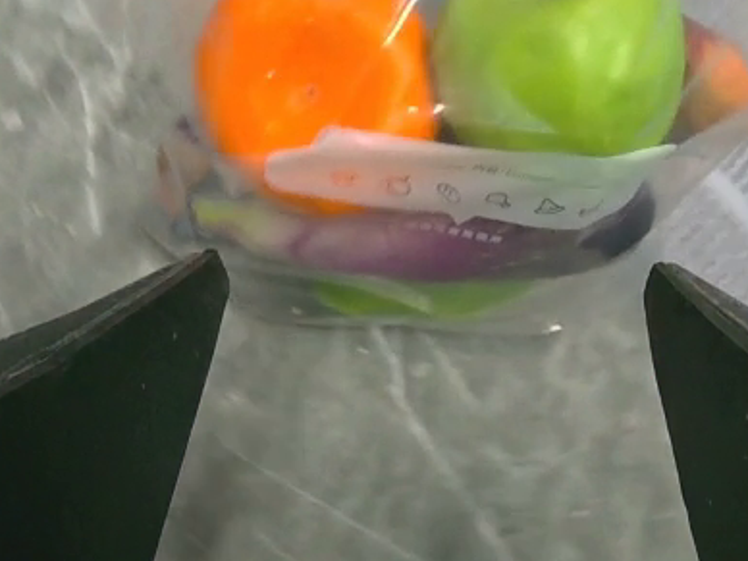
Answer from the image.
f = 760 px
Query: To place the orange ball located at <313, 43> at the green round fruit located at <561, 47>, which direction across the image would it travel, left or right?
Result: right
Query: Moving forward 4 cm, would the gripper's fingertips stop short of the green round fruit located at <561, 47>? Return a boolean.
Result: true
